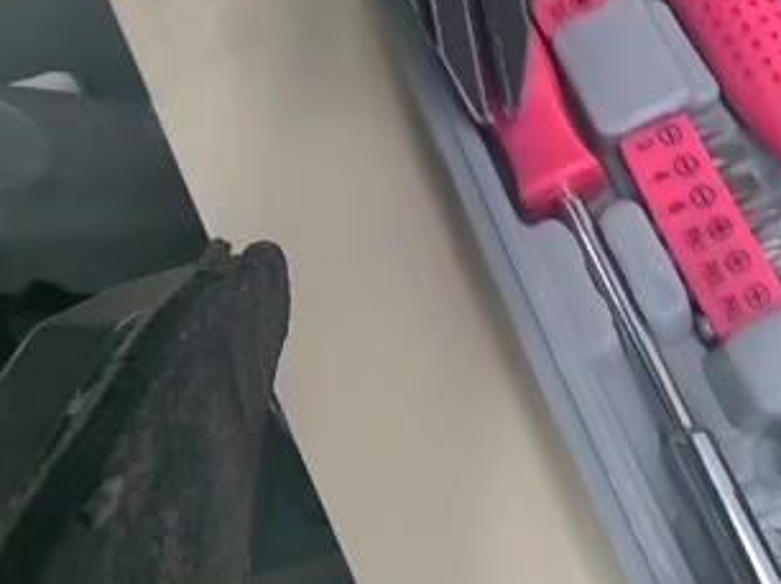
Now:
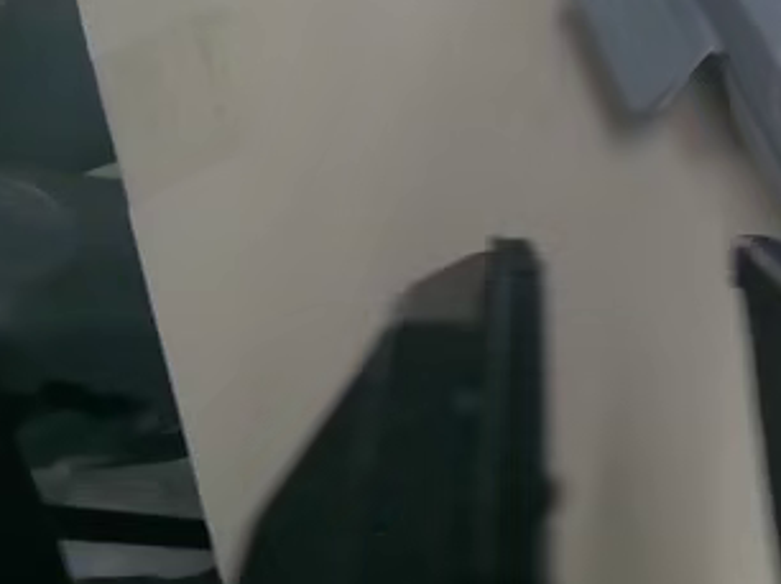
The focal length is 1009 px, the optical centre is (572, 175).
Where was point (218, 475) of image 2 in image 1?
hidden
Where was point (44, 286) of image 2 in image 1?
[24, 195]
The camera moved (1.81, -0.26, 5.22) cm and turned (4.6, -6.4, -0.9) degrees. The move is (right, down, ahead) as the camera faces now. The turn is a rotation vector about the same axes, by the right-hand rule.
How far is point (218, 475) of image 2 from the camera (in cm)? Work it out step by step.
Same point in image 1: hidden, so can't triangulate
Estimated depth ~ 16.9 cm
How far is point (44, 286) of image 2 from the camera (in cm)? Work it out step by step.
Same point in image 1: (24, 195)
Lens distortion: small
Without the rotation = (24, 195) rotated by (-4.6, 6.4, 0.9) degrees = (159, 266)
Disparity in x = 159 - 44 = 115 px
Pixels from centre = 159 - 572 = -413 px
Depth = (focal length * move right - pixels from centre * move ahead) / disparity = (1009 * 1.81 - (-413) * 5.22) / 115 = (1826.29 - (-2155.86)) / 115 = 3982.15 / 115 = 34.6 cm
